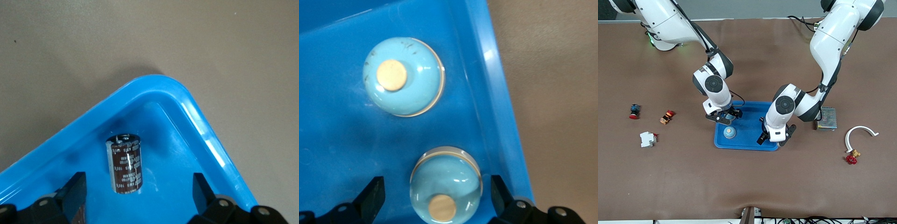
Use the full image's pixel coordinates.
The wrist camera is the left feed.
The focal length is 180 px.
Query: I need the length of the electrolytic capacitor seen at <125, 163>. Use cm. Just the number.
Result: 5.2
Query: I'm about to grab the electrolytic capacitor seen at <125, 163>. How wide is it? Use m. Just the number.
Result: 0.028
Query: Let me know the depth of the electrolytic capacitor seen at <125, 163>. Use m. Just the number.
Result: 0.151
